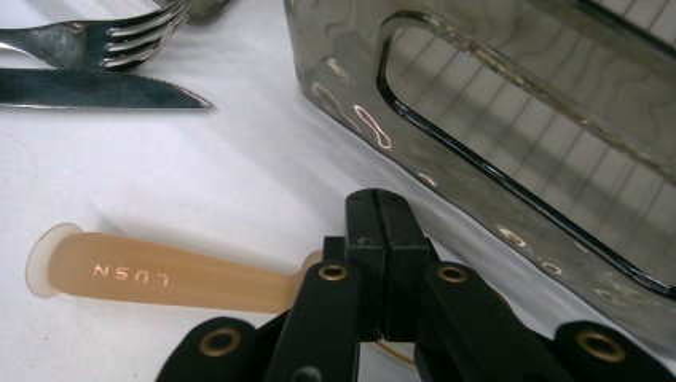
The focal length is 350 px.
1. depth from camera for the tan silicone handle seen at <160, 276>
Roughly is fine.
9 centimetres from the camera.
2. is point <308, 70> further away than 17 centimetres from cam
no
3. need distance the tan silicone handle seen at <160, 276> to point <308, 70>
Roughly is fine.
roughly 7 centimetres
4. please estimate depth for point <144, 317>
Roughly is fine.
Roughly 10 centimetres.
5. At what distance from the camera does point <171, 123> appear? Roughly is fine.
Looks like 12 centimetres.
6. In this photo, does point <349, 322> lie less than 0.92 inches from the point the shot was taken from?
no
